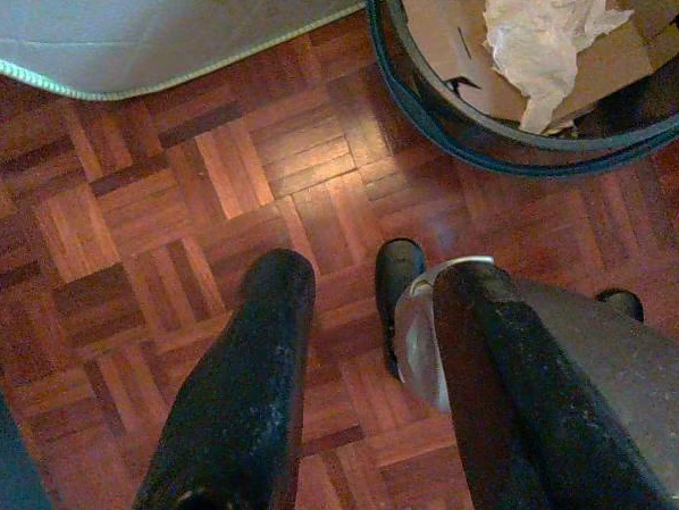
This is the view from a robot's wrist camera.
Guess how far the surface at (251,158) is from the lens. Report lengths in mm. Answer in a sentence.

It's roughly 624 millimetres from the lens.

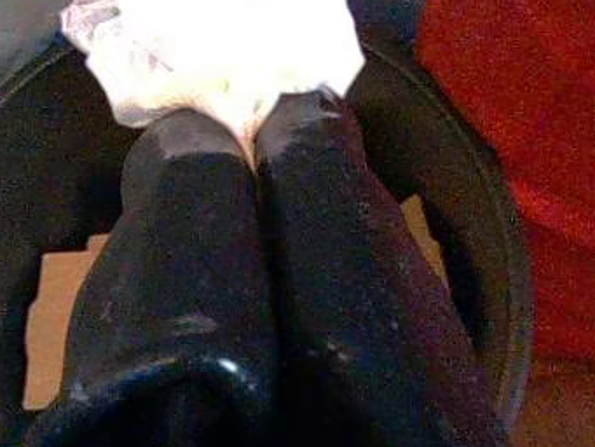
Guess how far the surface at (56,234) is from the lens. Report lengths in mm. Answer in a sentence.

It's roughly 427 millimetres from the lens.

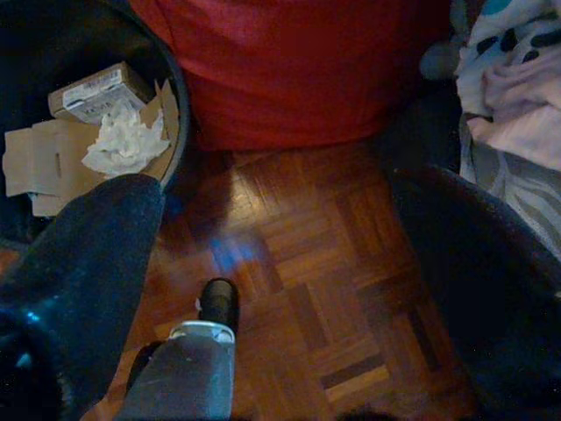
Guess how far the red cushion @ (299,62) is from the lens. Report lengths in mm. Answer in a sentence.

It's roughly 429 millimetres from the lens.

